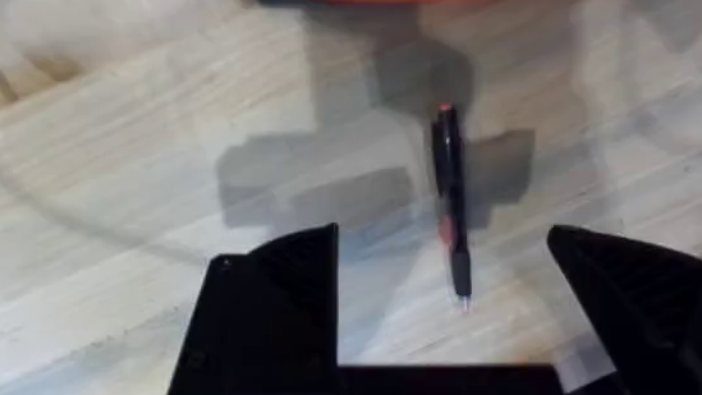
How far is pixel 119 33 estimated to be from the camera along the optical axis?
0.722 feet

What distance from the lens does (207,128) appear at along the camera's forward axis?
0.802ft

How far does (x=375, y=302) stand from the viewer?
0.309 metres

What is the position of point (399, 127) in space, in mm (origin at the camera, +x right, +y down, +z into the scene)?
(28, -40, 269)

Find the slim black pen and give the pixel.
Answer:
(449, 198)

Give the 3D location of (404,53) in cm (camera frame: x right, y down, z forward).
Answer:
(2.9, -7.8, 25.4)

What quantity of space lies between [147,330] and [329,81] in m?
0.183

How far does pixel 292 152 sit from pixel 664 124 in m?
0.244

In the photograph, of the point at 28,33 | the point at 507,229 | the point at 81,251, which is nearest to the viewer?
the point at 28,33

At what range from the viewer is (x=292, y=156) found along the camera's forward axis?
26.0 cm

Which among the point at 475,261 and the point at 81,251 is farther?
the point at 475,261

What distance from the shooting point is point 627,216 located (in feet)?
1.087

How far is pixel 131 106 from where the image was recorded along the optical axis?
0.232 metres

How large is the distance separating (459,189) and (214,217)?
14.6 centimetres

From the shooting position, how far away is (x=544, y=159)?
0.299 m

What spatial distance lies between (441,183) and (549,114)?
79mm

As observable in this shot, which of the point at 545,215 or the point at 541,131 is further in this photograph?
the point at 545,215

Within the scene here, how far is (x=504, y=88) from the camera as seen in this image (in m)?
0.275
